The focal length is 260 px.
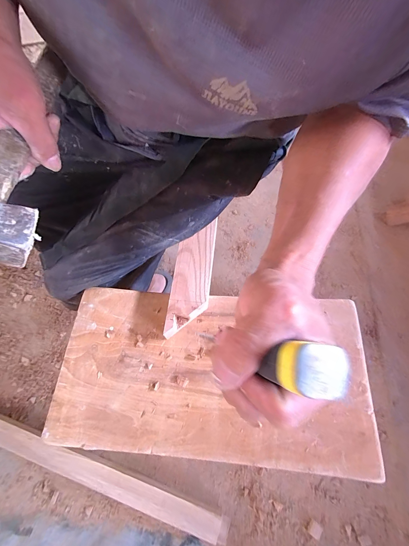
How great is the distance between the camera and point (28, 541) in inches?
26.01

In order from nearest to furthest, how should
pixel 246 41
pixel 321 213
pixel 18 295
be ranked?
pixel 246 41, pixel 321 213, pixel 18 295

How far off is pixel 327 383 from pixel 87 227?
15.73 inches

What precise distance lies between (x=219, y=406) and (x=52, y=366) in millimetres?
719

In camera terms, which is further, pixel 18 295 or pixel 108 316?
pixel 18 295

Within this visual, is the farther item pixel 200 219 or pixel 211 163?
pixel 200 219

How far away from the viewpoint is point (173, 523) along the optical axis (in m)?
0.630

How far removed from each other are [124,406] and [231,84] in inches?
16.05

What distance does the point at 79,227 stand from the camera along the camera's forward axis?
16.63 inches

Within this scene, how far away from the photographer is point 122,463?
0.725 metres

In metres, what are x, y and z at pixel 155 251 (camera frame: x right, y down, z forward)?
(-0.081, -0.036, 0.425)

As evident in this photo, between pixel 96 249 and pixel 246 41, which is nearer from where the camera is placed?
pixel 246 41

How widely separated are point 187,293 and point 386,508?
2.796ft

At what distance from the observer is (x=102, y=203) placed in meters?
0.420

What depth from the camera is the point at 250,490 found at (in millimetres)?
704

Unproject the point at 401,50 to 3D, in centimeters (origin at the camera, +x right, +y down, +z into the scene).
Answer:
(12.7, -14.3, 16.5)

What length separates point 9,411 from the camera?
2.663ft

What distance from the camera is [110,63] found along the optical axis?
233mm

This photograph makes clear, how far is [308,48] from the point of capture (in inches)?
6.81

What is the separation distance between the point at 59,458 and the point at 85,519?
0.567ft

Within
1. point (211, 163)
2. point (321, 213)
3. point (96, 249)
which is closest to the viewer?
point (321, 213)

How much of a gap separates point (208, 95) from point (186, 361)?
34.0cm

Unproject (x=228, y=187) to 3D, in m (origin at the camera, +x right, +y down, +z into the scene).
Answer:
(0.033, -0.115, 0.345)
